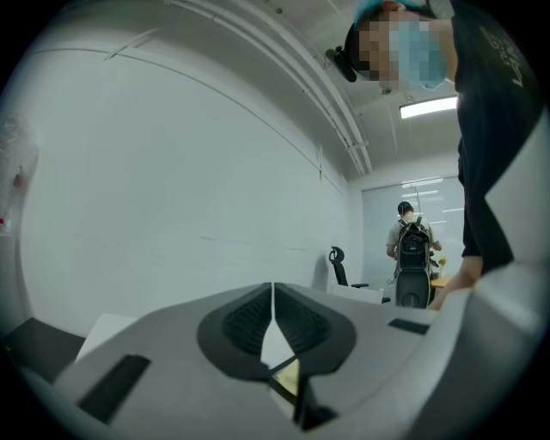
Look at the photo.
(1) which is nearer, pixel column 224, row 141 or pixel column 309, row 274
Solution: Pixel column 224, row 141
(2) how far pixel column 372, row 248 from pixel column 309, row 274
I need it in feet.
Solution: Roughly 5.6 feet
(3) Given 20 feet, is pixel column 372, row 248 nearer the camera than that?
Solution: Yep
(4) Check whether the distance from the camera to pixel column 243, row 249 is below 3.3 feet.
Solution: Yep
